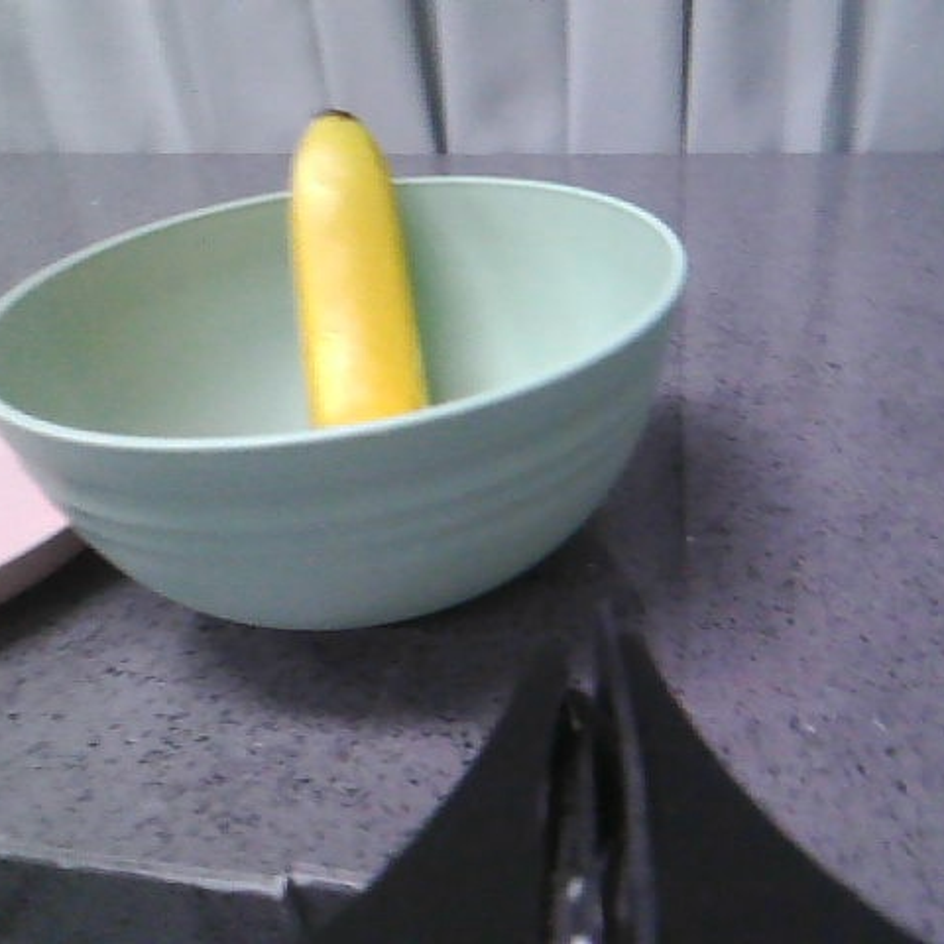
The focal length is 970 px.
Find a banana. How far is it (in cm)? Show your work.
Location: (351, 274)
Opposite edges: (293, 274), (406, 257)
Size in the image = sqrt((406 - 293)^2 + (274 - 257)^2) = 114 px
Real size: about 3.8 cm
Depth = focal length * real size / size in the image = 970 * 3.8 / 114 = 32.3 cm
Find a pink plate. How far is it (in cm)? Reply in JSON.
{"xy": [14, 526], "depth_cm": 35.1}
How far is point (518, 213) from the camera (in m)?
0.357
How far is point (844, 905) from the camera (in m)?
0.064
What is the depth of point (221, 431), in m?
0.348
